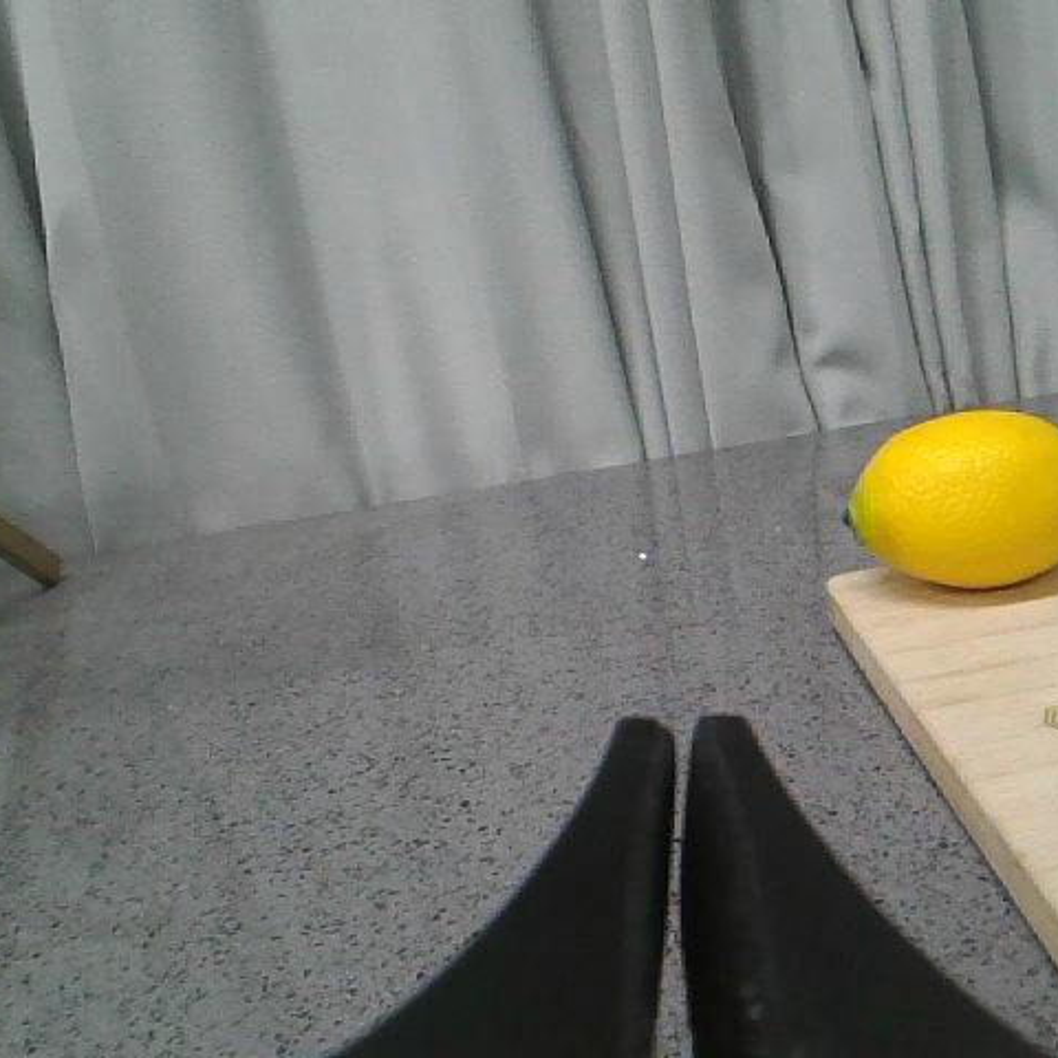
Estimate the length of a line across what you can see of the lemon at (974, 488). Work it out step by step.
Actual size ~ 6.4 cm
Edges: (974, 411), (974, 587)
Size in pixels = 587 - 411 = 176 px
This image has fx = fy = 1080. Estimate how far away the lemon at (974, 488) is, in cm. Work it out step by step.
Depth = focal length * actual size / size in pixels = 1080 * 6.4 / 176 = 39.3 cm
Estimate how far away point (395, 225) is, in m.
0.716
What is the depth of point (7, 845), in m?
0.368
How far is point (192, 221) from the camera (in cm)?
67.3
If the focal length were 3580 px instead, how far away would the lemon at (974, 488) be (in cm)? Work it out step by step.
Depth = focal length * actual size / size in pixels = 3580 * 6.4 / 176 = 130.2 cm
